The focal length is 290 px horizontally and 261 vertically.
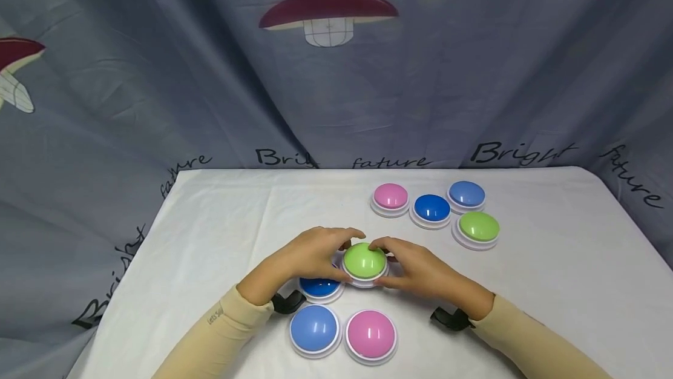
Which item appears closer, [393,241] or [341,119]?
[393,241]

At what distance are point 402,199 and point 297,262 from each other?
0.991 ft

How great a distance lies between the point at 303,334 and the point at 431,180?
44.4 centimetres

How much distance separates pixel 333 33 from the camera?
458 mm

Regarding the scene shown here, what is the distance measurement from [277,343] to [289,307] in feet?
0.267

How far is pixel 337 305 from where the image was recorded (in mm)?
475

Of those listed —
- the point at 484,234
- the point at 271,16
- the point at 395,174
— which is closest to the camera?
the point at 271,16

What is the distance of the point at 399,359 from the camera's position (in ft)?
1.425

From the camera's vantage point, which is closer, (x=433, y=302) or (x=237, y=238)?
(x=433, y=302)

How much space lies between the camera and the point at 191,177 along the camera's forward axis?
28.46 inches

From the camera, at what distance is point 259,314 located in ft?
1.320

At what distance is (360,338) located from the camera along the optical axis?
0.442 metres

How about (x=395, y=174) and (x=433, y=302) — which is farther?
(x=395, y=174)

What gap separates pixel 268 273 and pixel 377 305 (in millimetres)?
200

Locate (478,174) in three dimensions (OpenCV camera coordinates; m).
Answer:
(0.336, -0.038, 0.681)

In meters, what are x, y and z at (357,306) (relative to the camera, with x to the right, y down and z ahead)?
(0.035, 0.218, 0.476)

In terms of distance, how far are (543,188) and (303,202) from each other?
20.99 inches

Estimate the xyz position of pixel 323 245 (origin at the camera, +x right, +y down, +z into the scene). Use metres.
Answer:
(-0.020, 0.094, 0.435)

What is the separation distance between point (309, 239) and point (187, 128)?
417mm

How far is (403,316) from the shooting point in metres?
0.470

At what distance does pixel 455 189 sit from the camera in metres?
0.621

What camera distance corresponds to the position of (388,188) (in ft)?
2.099

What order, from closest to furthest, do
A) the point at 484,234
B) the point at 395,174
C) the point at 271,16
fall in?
the point at 271,16 < the point at 484,234 < the point at 395,174
